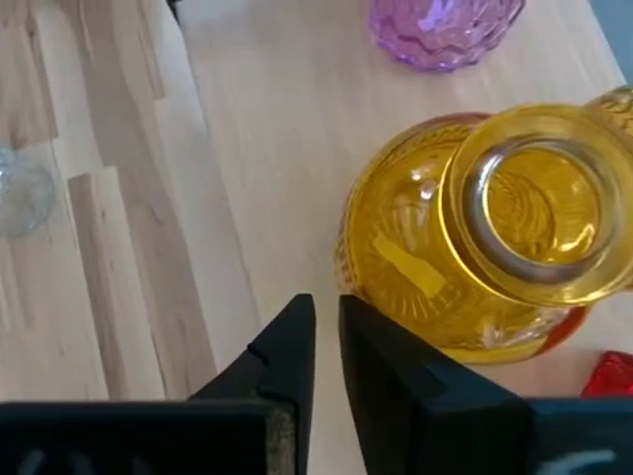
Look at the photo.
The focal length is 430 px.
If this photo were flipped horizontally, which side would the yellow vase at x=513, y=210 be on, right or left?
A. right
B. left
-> B
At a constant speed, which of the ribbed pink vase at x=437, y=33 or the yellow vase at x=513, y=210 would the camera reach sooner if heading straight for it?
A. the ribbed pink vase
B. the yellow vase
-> B
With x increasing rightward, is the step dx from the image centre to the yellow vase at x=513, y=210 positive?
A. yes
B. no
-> A
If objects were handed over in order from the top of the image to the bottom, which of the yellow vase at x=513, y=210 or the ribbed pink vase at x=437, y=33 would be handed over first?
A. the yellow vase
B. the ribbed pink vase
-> B
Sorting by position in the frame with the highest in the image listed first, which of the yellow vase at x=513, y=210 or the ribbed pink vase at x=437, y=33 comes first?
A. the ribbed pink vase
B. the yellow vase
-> A
